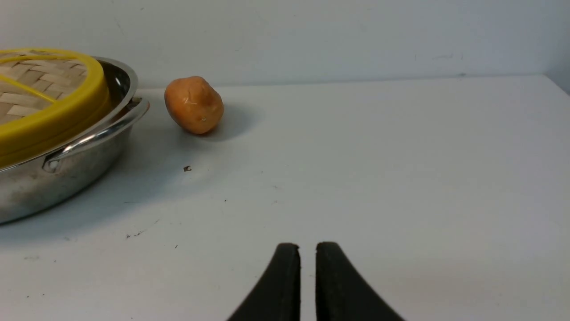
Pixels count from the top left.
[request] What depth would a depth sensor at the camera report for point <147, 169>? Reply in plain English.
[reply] The depth is 42.7cm.
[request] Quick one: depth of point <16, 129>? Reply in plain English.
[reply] About 31.6cm from the camera.
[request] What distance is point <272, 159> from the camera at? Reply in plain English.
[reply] Roughly 42.4cm from the viewpoint.
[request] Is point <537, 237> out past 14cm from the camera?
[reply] Yes.
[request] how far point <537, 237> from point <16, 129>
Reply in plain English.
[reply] ~40.9cm
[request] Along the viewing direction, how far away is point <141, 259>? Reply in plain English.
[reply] Roughly 32.2cm.
